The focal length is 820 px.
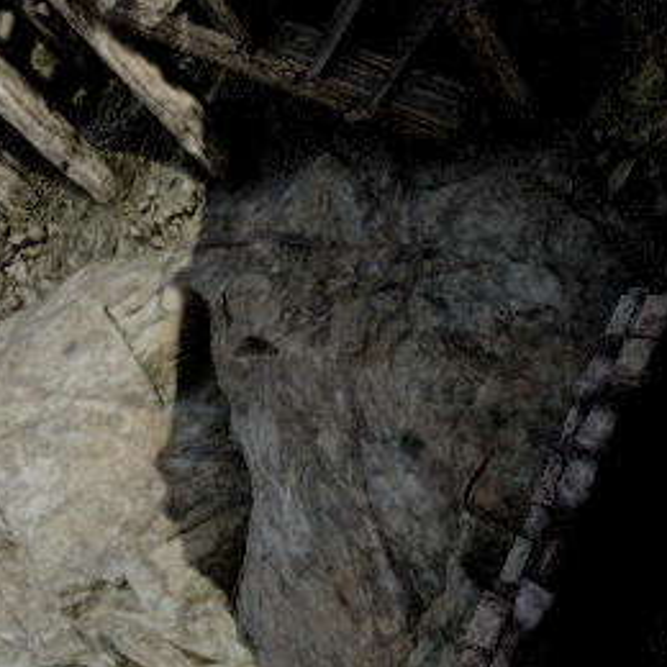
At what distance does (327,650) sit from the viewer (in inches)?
209

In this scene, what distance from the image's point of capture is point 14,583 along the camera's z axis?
9509 millimetres

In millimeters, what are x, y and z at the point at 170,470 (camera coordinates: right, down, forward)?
(-1593, 1387, 8115)

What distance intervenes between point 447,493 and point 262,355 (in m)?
2.48

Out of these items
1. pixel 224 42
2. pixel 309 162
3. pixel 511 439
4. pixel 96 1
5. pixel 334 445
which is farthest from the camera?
pixel 309 162

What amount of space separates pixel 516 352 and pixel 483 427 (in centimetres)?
50

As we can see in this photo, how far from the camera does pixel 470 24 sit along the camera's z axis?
538 cm

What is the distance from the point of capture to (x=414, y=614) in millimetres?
4735

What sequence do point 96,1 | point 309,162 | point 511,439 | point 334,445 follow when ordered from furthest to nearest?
1. point 309,162
2. point 96,1
3. point 334,445
4. point 511,439

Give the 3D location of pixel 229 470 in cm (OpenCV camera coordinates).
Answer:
(-98, 133, 778)

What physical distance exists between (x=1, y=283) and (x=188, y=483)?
4626mm

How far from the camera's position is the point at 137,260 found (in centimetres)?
913

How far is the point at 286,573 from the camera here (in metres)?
5.81

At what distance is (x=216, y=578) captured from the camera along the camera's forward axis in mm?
7720

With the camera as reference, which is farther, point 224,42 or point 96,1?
point 96,1

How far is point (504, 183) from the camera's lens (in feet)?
19.1

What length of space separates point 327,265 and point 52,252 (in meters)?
5.02

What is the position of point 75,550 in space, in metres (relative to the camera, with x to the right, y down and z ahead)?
(-2.67, 2.27, 8.44)

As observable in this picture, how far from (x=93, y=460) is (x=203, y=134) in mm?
3338

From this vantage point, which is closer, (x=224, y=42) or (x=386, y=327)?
(x=386, y=327)

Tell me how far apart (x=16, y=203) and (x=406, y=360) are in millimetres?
8075

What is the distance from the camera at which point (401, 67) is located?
626 cm

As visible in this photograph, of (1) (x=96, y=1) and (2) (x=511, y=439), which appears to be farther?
(1) (x=96, y=1)
